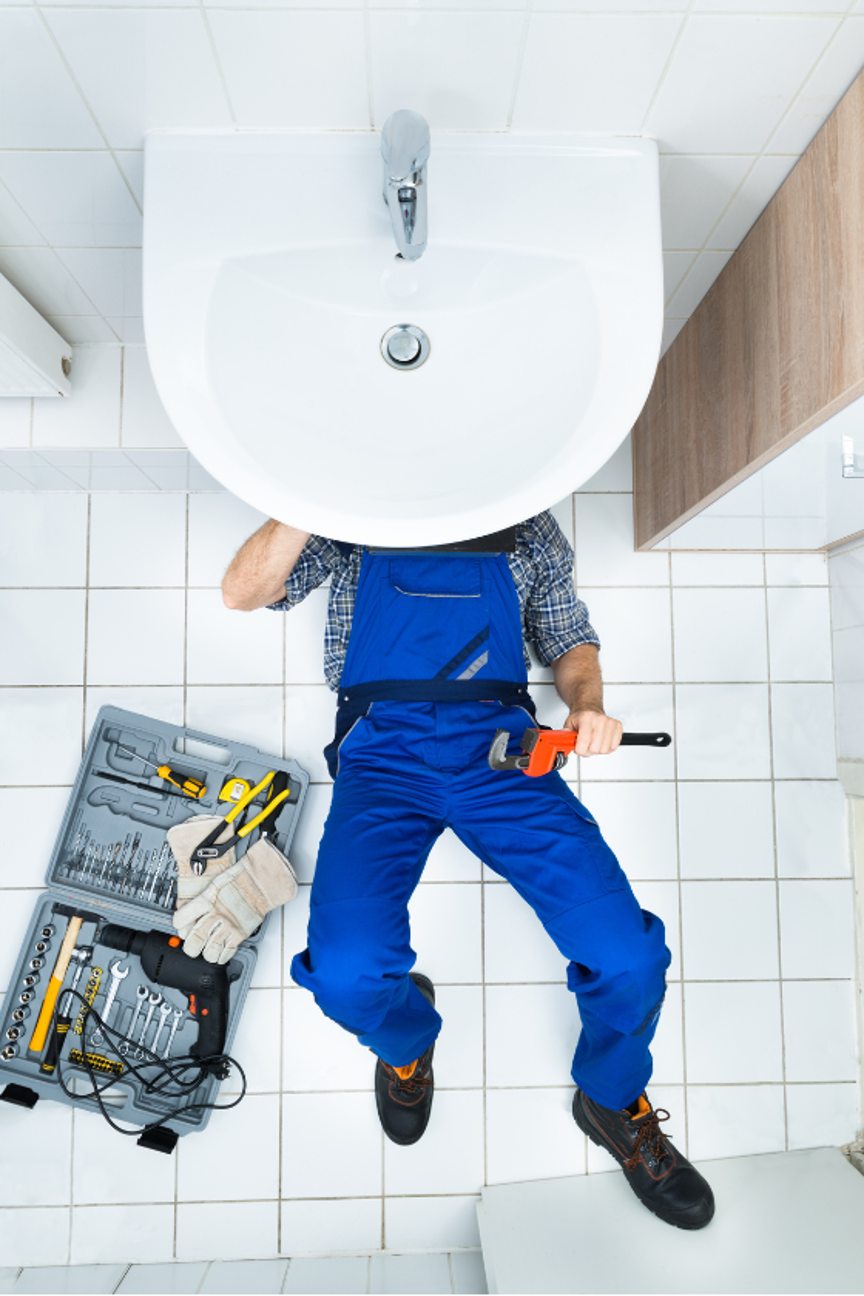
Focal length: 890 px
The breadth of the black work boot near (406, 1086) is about 0.10 m.
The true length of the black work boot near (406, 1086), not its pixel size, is 0.29 m.
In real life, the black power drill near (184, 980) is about 0.32 m long.
